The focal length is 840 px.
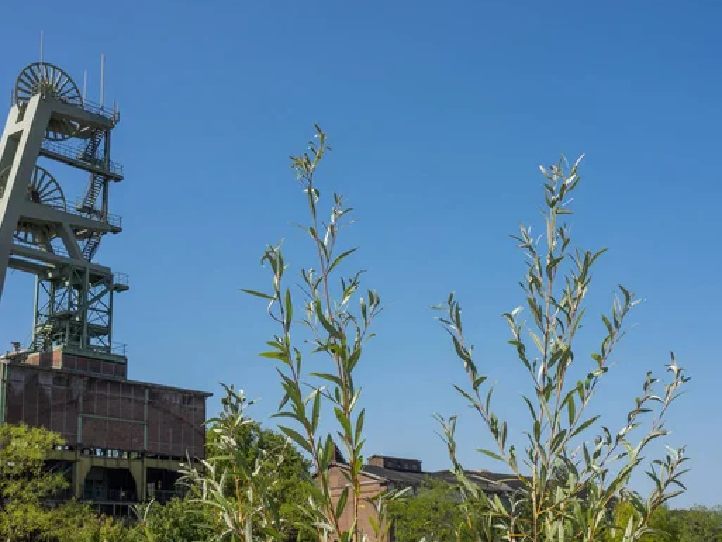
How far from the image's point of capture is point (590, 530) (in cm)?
361

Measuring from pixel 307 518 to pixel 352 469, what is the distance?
484 mm

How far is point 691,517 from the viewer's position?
69.8 metres

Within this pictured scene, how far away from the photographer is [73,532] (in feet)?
118

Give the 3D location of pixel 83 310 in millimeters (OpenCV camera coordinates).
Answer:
(-16201, 2306, 48828)

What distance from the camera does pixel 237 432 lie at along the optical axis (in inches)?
192

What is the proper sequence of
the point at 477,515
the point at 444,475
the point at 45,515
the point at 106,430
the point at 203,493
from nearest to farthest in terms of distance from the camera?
the point at 477,515 < the point at 203,493 < the point at 45,515 < the point at 106,430 < the point at 444,475

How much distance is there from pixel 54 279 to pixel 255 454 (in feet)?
158

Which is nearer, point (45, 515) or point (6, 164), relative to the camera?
point (45, 515)

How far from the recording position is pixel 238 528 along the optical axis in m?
3.78

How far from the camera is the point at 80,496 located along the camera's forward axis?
143 feet

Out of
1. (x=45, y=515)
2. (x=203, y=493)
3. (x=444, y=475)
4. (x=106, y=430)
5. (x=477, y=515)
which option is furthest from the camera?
(x=444, y=475)

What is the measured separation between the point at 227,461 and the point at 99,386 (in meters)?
44.8

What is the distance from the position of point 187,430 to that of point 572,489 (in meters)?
49.8

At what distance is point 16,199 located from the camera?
4537 centimetres

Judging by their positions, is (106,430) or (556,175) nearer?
(556,175)

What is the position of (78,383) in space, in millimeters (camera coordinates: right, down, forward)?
(-15496, 6170, 45735)

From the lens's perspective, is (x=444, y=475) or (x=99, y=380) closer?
(x=99, y=380)

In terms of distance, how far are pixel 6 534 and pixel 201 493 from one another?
33985 millimetres

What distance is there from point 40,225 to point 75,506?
1761 centimetres

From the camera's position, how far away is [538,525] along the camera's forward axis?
4.01 metres

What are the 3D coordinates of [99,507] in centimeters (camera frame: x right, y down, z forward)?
(-1384, 1250, 4409)

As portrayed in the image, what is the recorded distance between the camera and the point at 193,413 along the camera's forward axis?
52248mm
